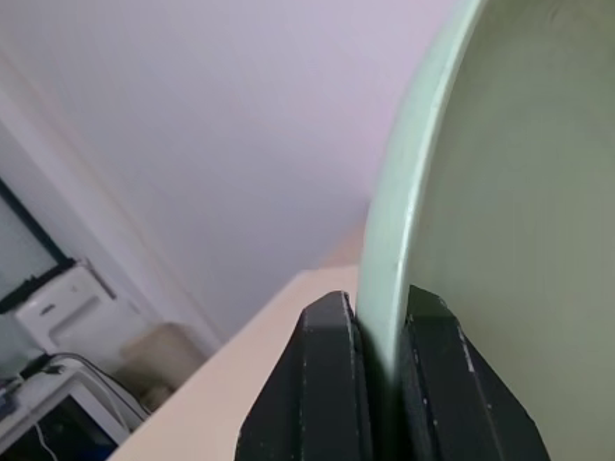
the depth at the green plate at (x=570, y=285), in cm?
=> 14.9
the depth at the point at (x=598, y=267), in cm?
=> 15.9
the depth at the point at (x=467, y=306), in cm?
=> 11.7
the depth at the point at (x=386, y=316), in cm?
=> 7.5
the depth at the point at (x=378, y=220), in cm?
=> 8.1
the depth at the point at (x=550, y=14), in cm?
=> 13.2
